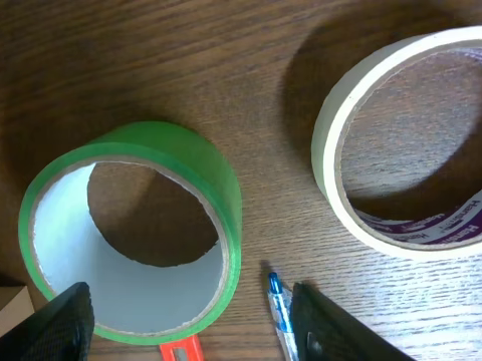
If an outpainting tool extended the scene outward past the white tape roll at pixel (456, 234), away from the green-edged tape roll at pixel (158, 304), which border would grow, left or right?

Right.

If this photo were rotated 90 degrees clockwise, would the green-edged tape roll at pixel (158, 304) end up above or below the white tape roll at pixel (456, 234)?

Above.

